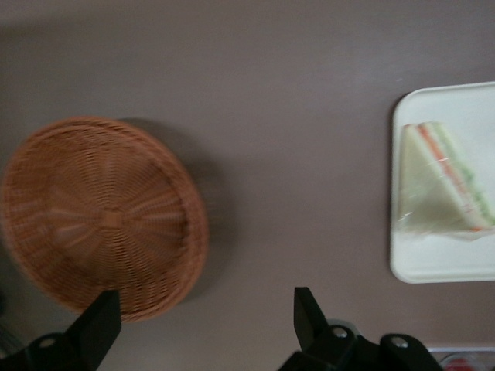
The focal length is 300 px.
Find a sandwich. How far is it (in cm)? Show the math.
Pixel: (442, 199)
Opposite edges: (446, 128), (446, 232)
Span in the image = 232 − 128 = 104 px
Actual span ≈ 14.2 cm
Distance from the camera = focal length × actual span / span in the image = 300 × 14.2 / 104 = 41.0 cm
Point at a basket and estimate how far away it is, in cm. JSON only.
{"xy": [104, 212], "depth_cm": 43.6}
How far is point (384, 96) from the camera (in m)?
0.38
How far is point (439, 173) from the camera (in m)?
0.39
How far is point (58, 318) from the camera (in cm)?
51.0
